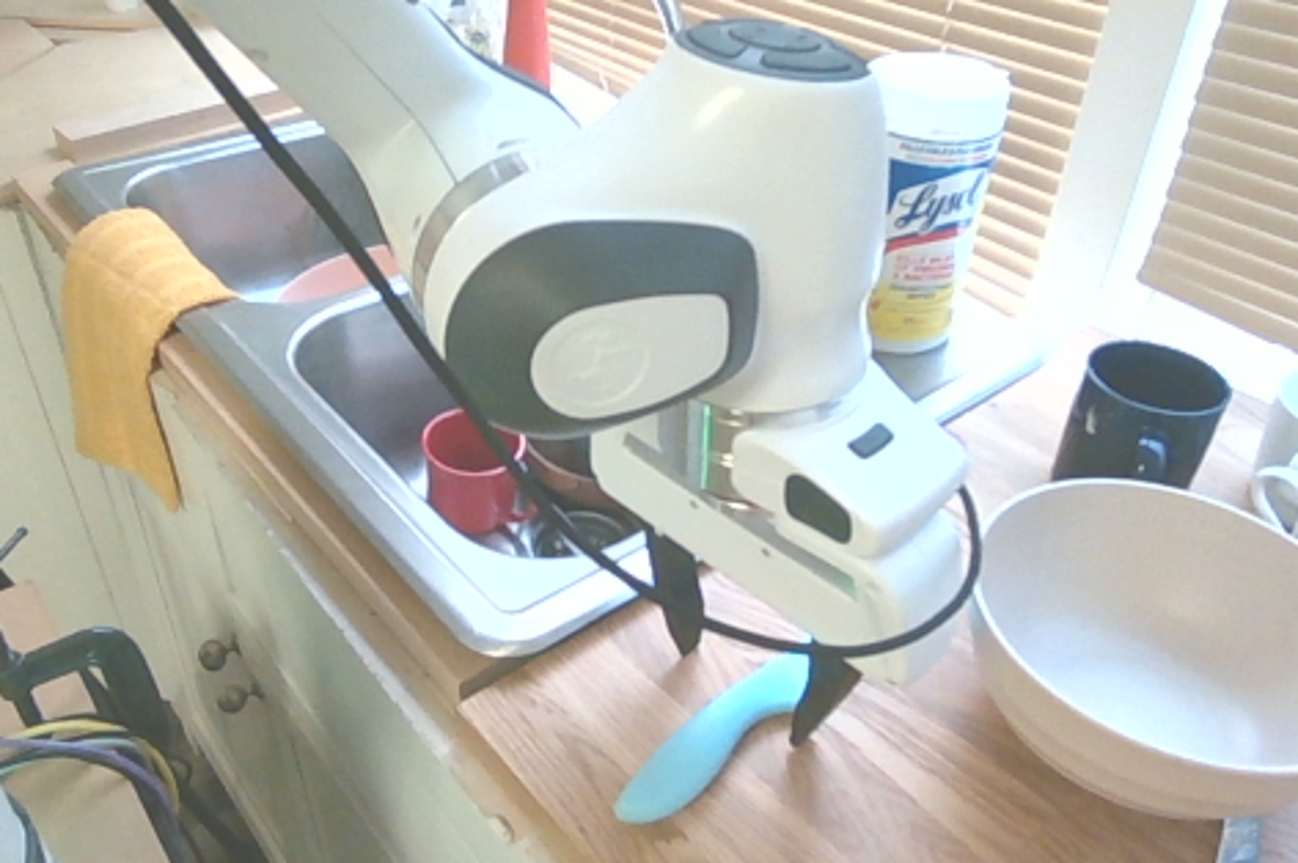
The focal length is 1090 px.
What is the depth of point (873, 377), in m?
0.448
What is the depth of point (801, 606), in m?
0.475
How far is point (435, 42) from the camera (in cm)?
41.3
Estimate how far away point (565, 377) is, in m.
0.357
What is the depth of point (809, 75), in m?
0.347
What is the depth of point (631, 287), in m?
0.342
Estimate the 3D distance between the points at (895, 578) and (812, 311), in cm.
10.9
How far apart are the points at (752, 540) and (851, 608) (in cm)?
5.5
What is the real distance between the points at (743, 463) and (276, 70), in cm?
22.9
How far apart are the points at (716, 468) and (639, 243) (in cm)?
12.7
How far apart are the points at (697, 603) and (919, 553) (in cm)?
18.4
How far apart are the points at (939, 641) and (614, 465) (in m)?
0.179
